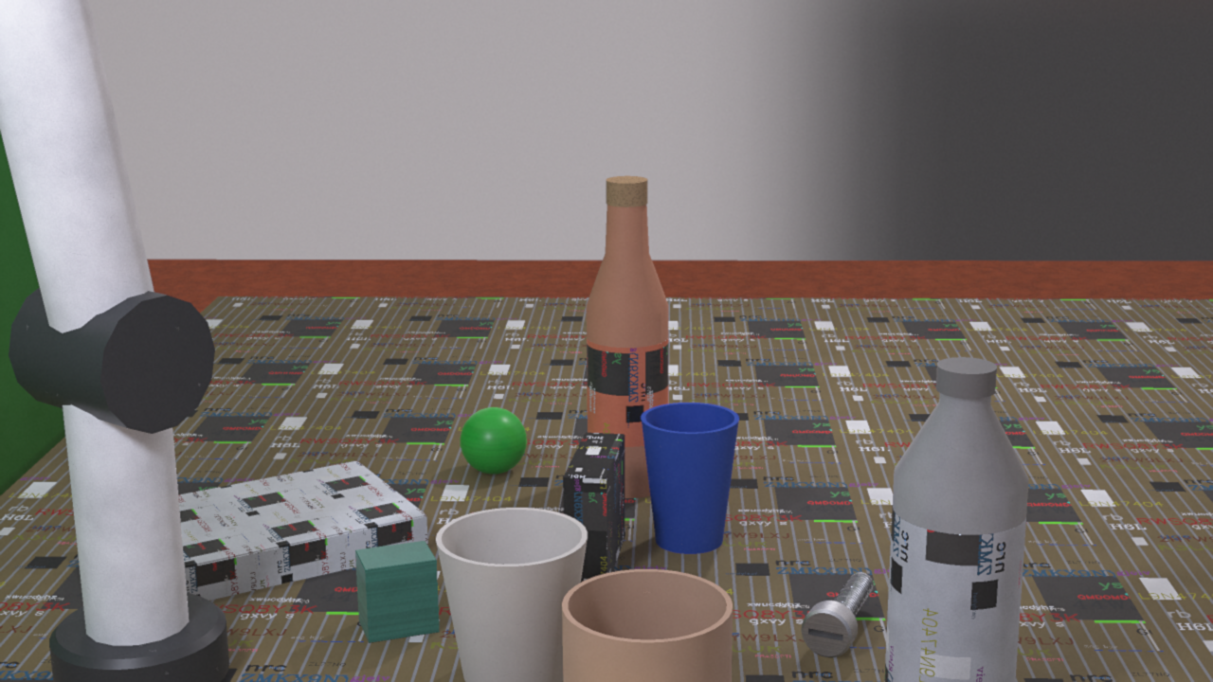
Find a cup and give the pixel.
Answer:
(689, 473)

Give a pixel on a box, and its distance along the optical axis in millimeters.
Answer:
(598, 498), 1022 millimeters

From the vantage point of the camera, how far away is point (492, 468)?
1221mm

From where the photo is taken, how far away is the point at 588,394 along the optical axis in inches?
46.91

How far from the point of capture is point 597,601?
0.86 m

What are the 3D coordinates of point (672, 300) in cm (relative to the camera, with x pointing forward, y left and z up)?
(174.5, -7.1, 4.3)

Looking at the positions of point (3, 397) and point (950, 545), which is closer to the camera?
point (950, 545)

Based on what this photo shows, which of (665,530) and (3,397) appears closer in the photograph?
(665,530)

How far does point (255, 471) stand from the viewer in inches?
49.22

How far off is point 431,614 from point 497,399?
18.04 inches

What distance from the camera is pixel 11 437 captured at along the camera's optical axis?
1574mm

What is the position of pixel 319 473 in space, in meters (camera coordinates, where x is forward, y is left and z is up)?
(1.171, 0.207, -0.095)

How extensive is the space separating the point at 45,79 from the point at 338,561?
0.40 metres

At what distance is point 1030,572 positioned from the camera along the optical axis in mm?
1058

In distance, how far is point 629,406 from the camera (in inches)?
46.06

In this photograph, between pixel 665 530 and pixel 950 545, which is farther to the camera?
pixel 665 530

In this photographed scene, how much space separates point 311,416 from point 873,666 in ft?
2.01

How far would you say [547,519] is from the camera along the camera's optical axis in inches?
37.02

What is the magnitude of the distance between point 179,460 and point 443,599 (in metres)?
0.35
